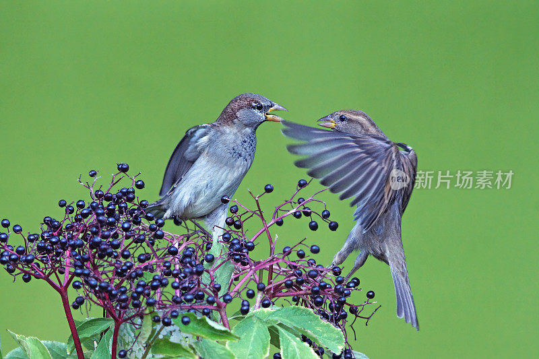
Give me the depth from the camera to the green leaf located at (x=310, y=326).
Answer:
I'd estimate 546mm.
